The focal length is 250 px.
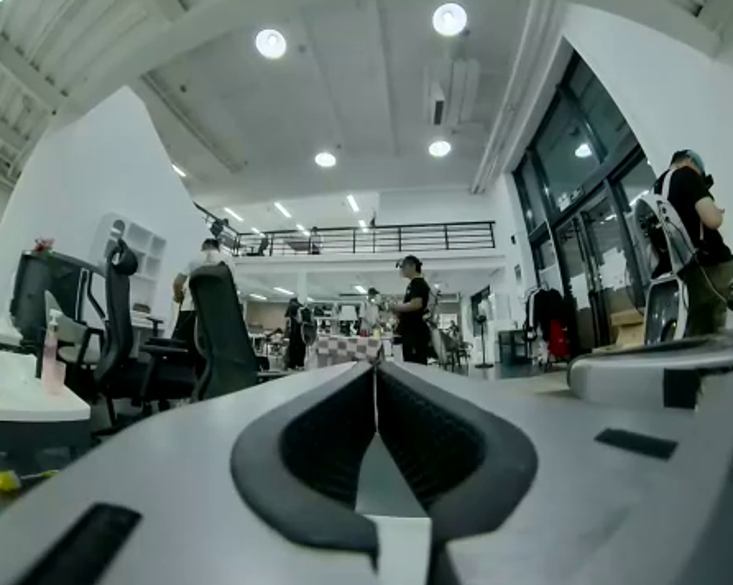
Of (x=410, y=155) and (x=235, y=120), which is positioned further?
(x=410, y=155)

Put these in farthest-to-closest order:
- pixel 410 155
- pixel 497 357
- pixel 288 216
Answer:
1. pixel 288 216
2. pixel 410 155
3. pixel 497 357

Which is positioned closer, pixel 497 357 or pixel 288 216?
pixel 497 357

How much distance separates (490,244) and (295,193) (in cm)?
614.2

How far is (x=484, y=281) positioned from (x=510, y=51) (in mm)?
5851

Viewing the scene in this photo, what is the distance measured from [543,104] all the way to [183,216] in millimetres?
7212

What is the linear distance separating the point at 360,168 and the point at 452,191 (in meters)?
2.965

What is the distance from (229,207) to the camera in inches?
315.75

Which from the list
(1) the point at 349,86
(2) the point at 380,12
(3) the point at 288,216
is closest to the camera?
(2) the point at 380,12

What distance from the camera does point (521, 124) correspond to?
4.061m

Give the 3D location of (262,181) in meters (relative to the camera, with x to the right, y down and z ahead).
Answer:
(-3.528, -3.584, 7.368)

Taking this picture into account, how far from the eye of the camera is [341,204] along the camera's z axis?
27.009 feet

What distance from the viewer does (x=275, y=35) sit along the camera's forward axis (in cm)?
253.4

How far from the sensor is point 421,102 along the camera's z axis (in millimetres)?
4709

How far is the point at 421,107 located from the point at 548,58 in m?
3.056

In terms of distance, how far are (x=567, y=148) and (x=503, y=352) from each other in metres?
4.527

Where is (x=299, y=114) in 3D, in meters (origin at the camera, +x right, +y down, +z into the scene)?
(-1.714, -4.353, 5.055)

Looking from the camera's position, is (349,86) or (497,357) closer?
(349,86)

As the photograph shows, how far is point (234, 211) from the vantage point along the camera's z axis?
27.568 ft

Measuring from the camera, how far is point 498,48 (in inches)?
120.02

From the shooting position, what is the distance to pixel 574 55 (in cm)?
224.6

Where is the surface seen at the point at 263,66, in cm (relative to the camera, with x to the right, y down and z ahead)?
(-224.4, -460.7, 366.0)

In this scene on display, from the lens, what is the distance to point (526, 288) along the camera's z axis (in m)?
4.753
